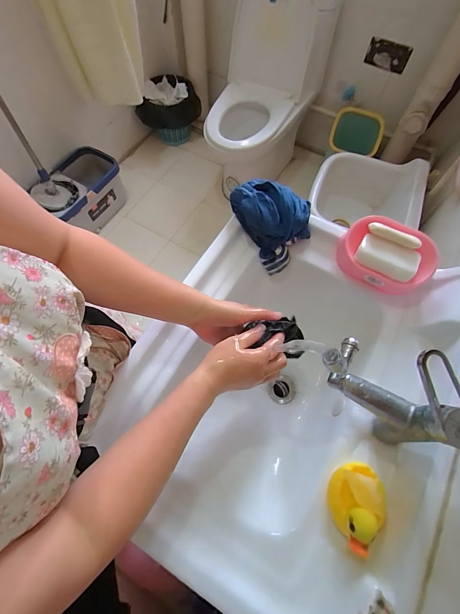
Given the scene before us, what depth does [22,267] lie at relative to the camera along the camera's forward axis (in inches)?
9.39

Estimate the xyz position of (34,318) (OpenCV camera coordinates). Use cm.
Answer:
(-15.9, 1.0, 23.8)

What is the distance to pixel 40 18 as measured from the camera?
109.2 cm

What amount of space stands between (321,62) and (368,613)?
174.1 centimetres

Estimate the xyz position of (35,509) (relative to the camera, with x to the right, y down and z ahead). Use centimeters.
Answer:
(-14.4, 15.0, 21.6)

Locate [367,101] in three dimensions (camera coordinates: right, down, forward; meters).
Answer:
(0.722, -1.086, 1.542)

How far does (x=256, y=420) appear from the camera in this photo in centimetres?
58.5

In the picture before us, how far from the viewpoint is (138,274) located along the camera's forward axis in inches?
15.12

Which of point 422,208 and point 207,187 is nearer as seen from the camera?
point 422,208

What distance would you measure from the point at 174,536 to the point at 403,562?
0.287 metres

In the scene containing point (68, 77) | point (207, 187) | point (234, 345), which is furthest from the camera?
point (207, 187)

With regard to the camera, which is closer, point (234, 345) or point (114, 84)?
point (234, 345)

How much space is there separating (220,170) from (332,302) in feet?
4.397

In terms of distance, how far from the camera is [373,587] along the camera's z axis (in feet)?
1.121

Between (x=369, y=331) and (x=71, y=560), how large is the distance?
0.549 meters

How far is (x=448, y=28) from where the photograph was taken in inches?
45.19

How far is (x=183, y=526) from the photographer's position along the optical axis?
397 millimetres

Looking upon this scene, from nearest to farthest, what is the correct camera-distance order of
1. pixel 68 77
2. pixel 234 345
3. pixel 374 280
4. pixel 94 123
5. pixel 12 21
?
pixel 234 345, pixel 374 280, pixel 12 21, pixel 68 77, pixel 94 123

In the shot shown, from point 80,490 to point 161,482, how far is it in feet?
0.254

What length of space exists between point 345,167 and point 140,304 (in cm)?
117.6

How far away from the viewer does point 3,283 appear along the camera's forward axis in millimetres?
214

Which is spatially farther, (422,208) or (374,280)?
(422,208)

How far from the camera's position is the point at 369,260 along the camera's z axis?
1.708ft
